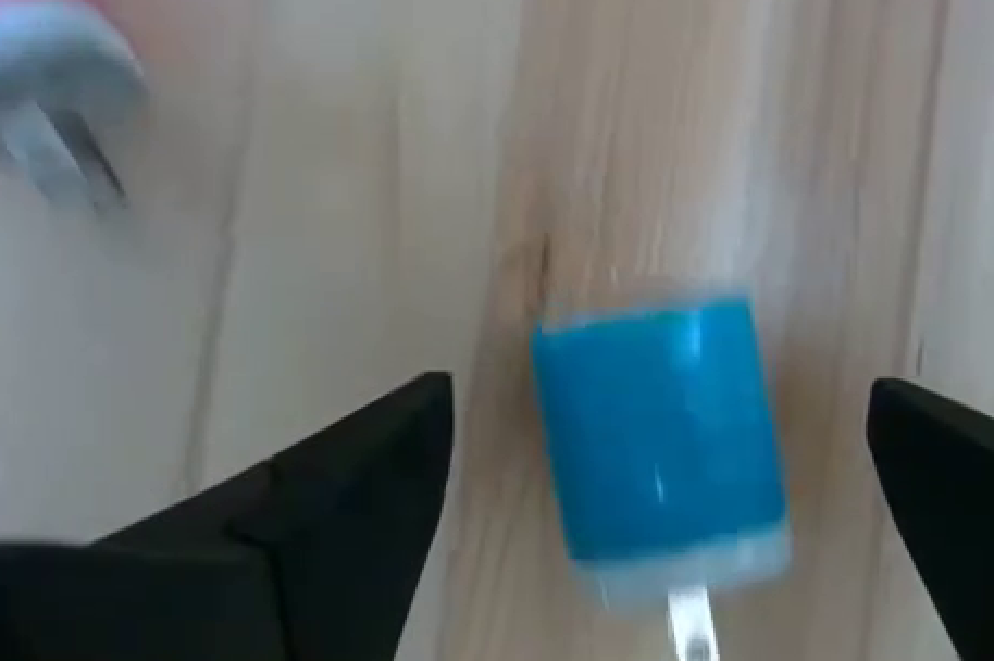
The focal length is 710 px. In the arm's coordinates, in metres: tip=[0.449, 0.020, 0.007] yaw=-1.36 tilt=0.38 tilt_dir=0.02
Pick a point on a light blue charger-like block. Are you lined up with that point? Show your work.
Light blue charger-like block: at (660, 442)
Where the gripper would land: (667, 405)
Offset right in the picture ≈ -0.003 m
Offset up in the picture ≈ -0.003 m
Picture right, in the arm's axes = (cos(yaw), sin(yaw)) = (cos(-1.36), sin(-1.36)) = (0.209, -0.978)
Picture up, in the arm's axes = (-sin(yaw), cos(yaw)) = (0.978, 0.209)
Move = offset right × picture right + offset up × picture up = -0.003 × (0.209, -0.978) + (-0.003) × (0.978, 0.209) = (-0.004, 0.002) m
New position = tip + move = (0.449, 0.020) + (-0.004, 0.002) = (0.445, 0.022) m
Length of the move = √((-0.004)² + 0.002²) = 0.004 m
Lined up (within 0.02 m)? 0.004 < 0.02, so yes
